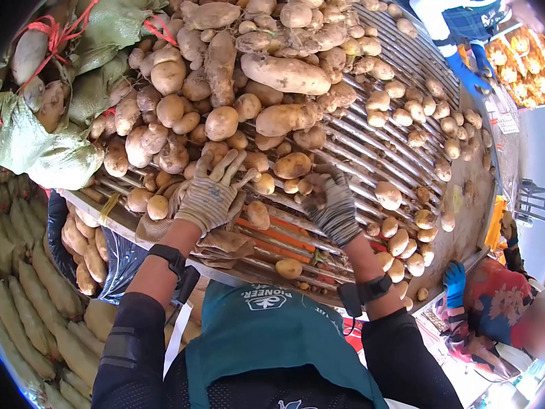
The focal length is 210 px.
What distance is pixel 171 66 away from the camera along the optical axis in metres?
0.275

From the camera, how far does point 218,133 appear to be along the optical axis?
0.328 meters

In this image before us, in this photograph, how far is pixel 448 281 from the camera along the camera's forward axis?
0.468 metres

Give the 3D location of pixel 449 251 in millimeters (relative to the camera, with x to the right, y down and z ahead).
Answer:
(600, 157, 507)

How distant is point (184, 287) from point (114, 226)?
0.780 feet

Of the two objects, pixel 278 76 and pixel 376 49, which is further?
pixel 376 49

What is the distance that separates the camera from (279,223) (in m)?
0.448

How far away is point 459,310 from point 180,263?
0.800 meters

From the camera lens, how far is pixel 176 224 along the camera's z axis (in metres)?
0.326

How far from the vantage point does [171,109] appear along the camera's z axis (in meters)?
0.300

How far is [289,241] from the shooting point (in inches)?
18.05

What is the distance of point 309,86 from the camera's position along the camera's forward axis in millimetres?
311

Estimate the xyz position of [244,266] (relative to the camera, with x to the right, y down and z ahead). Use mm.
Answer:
(-65, 141, 462)

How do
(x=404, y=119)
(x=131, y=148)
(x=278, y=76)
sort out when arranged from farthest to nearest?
(x=404, y=119) > (x=131, y=148) > (x=278, y=76)

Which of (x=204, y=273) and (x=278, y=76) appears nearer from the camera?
(x=278, y=76)

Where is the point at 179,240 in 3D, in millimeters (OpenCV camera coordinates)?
(-146, 55, 303)

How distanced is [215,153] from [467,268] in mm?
930

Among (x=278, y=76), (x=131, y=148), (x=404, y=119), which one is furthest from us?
(x=404, y=119)

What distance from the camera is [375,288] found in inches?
12.37

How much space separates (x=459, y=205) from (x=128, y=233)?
962mm

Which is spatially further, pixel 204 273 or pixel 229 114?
pixel 204 273

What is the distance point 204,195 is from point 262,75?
0.225m

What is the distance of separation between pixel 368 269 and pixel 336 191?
0.152 meters
